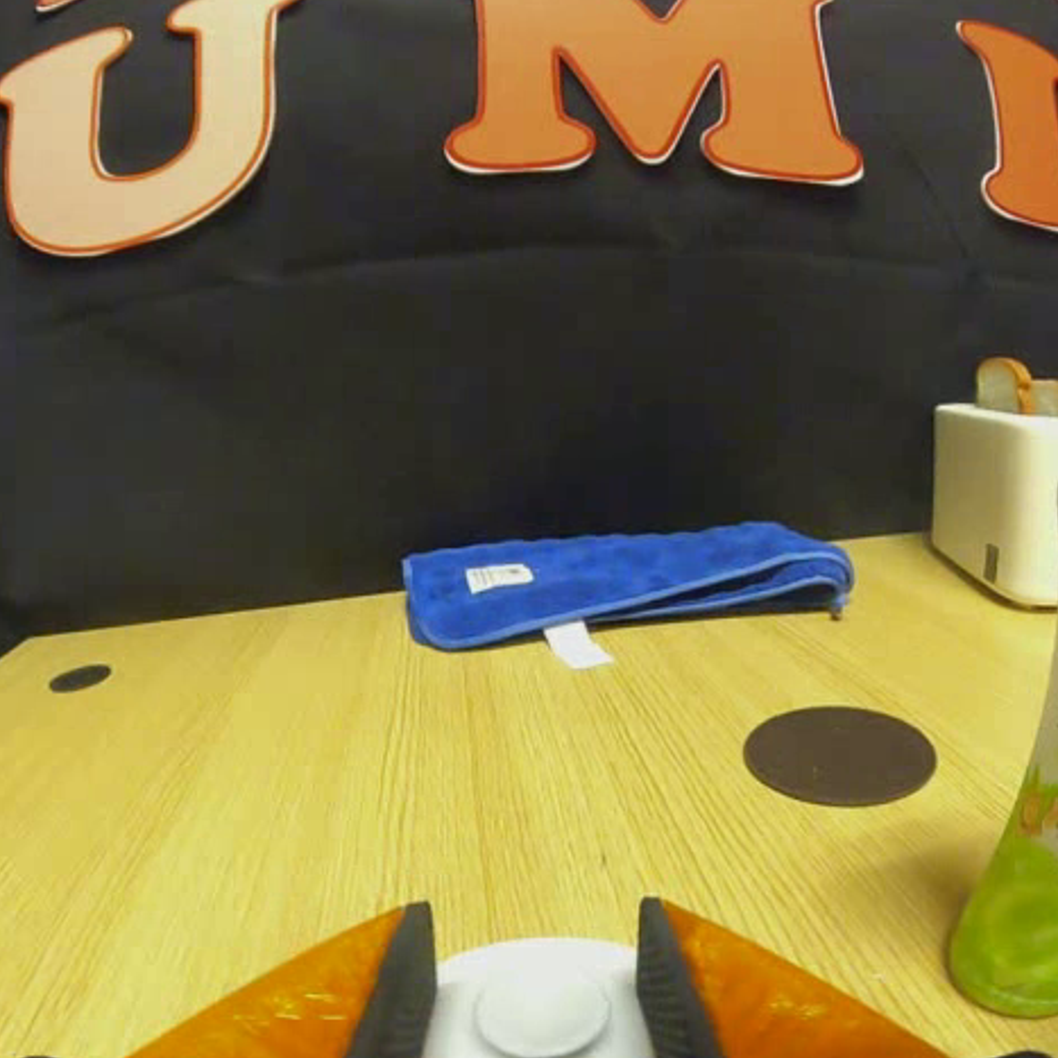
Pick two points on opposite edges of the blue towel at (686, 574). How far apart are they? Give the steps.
Real span: about 34.2 cm
Edges: (405, 603), (845, 558)
Span in the image = sqrt((845 - 405)^2 + (603 - 558)^2) = 442 px
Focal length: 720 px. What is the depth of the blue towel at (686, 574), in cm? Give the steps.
Distance = focal length * real span / span in the image = 720 * 34.2 / 442 = 55.7 cm
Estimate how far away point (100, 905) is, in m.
0.251
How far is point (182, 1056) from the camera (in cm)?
7.7
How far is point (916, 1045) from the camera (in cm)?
7.6
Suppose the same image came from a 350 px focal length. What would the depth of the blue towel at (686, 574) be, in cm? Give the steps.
Distance = focal length * real span / span in the image = 350 * 34.2 / 442 = 27.1 cm
